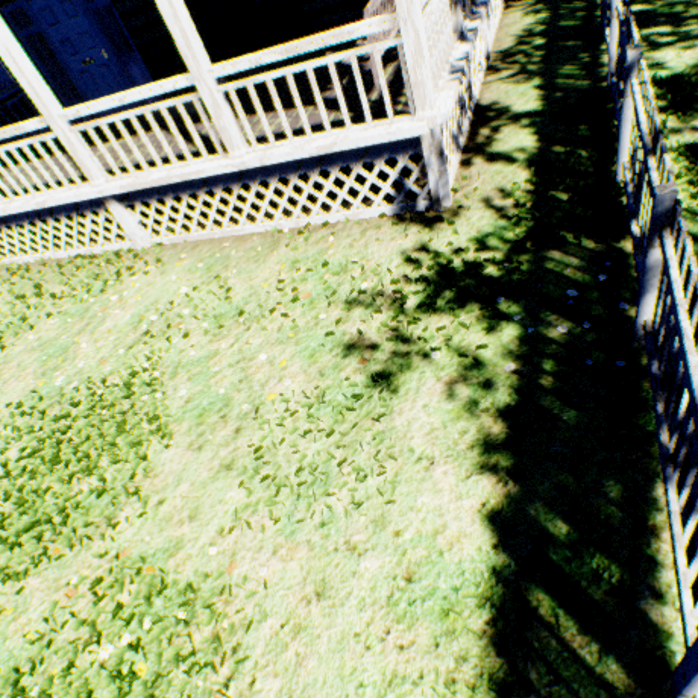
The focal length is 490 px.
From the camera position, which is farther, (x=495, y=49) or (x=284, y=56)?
(x=495, y=49)

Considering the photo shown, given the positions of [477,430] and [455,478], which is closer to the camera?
[455,478]

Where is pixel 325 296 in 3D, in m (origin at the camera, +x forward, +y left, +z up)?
(5.68, 0.26, 0.58)

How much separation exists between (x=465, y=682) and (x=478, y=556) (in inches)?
28.7

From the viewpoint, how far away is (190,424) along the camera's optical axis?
481 centimetres

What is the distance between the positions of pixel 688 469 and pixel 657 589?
0.75m

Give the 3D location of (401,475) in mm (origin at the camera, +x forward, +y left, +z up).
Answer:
(3640, -406, -981)

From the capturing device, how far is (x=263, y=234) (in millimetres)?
7319

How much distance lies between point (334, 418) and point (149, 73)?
9383mm

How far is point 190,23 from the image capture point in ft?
18.7

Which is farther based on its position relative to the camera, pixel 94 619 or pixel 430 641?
pixel 94 619

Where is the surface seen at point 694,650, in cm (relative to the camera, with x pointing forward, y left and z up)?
(187, -143, -125)

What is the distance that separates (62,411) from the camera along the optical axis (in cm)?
553

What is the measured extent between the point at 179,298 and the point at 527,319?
455 centimetres

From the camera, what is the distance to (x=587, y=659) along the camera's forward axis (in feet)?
8.04

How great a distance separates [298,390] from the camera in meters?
4.68

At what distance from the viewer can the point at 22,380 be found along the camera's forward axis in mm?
6439

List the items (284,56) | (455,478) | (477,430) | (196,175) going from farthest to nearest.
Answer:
(196,175)
(284,56)
(477,430)
(455,478)

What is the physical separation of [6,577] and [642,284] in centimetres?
563

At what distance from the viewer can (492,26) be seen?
1038 centimetres

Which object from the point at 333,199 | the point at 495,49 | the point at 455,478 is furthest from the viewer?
the point at 495,49

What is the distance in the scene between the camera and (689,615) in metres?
2.22

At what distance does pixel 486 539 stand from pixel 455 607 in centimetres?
48
